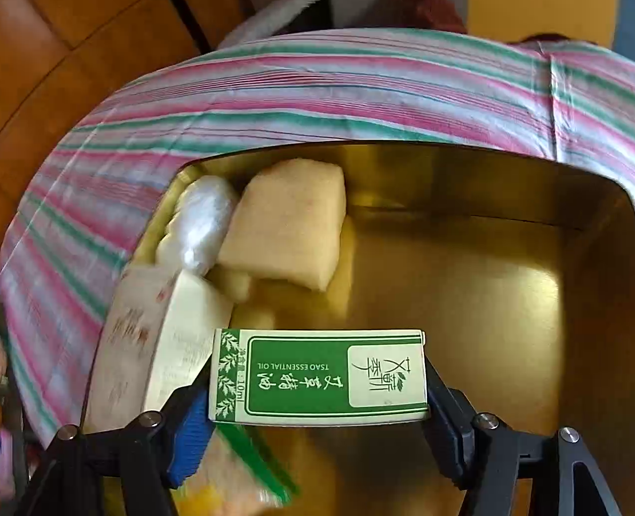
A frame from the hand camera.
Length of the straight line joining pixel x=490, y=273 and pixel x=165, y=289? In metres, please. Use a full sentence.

Pixel x=165, y=289 lies at a distance from pixel x=490, y=273 of about 0.169 metres.

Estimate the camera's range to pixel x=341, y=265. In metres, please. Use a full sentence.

The scene depth at pixel x=341, y=265 is 0.174 metres.

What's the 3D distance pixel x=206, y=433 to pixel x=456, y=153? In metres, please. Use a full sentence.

As the crow flies, pixel x=206, y=433 to pixel x=456, y=153 is 0.159 metres.

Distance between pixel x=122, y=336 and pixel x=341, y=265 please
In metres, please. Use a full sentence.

As the crow flies, pixel x=122, y=336 to pixel x=341, y=265 is 0.127 metres.

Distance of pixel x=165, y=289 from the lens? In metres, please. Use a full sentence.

From the lens, pixel x=165, y=289 is about 0.132 metres away.

